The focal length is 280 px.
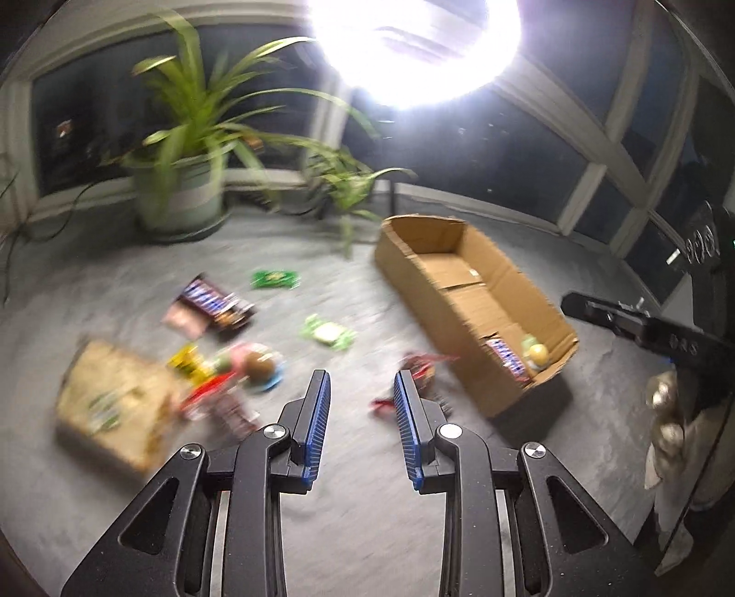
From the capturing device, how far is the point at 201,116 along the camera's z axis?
24.3 cm

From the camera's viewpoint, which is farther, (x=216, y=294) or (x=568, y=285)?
(x=568, y=285)

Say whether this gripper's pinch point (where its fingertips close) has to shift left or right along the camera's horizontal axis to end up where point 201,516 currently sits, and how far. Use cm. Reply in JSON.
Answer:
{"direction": "left", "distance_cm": 4.0}

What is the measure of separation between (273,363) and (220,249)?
185mm

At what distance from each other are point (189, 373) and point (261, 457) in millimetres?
178

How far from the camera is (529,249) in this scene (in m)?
0.603

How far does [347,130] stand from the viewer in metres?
0.462

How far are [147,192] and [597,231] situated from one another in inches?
61.80

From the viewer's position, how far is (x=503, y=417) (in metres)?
0.252

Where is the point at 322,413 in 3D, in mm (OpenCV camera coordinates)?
(-14, 38, 95)

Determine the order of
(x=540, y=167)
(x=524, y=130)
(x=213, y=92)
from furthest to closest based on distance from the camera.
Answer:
(x=540, y=167)
(x=524, y=130)
(x=213, y=92)

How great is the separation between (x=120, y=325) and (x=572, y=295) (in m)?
0.393

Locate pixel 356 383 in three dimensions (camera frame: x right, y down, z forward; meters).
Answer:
(-0.006, 0.070, 0.245)

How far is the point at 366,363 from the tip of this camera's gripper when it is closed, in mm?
135

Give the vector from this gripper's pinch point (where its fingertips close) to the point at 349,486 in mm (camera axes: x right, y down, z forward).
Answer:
(-10, 100, 49)

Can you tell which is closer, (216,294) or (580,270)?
(216,294)

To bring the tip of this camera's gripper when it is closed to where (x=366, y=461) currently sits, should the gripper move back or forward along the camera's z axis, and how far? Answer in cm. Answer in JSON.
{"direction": "forward", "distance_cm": 6.6}

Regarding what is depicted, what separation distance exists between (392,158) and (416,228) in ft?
0.841

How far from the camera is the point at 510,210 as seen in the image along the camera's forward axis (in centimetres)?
72.2

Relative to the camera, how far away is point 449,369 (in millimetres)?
279

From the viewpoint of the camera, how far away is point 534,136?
0.547 m

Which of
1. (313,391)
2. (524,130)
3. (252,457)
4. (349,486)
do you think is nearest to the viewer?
(252,457)

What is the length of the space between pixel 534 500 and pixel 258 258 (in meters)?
0.344

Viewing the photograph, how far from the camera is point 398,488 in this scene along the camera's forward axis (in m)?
0.185

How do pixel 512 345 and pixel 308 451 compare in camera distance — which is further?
pixel 512 345

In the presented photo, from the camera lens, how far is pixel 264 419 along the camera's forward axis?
0.200m

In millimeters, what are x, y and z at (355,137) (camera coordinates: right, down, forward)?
(-13, -326, 480)
